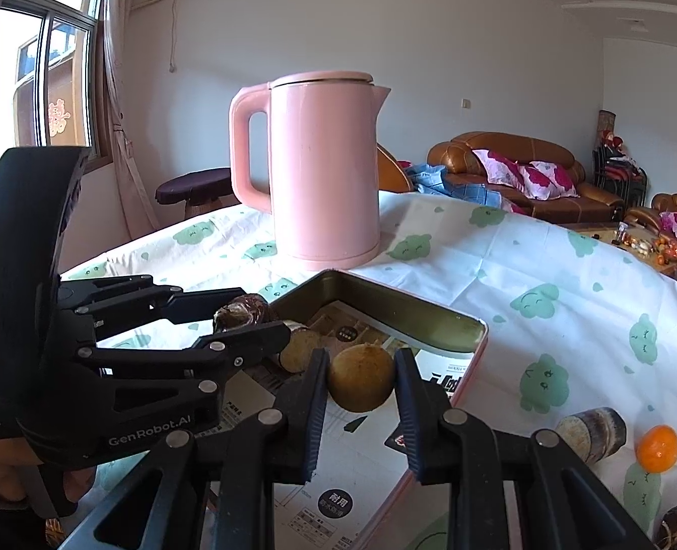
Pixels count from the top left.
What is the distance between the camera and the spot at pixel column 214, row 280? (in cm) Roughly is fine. 36 centimeters.
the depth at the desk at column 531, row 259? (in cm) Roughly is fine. 32 centimeters.
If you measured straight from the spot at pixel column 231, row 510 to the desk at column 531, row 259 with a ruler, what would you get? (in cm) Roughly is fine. 38 centimeters.
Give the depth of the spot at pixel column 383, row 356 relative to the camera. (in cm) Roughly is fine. 11 centimeters.
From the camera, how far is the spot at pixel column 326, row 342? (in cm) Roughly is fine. 25 centimeters.
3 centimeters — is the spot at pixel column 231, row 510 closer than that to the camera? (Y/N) N.
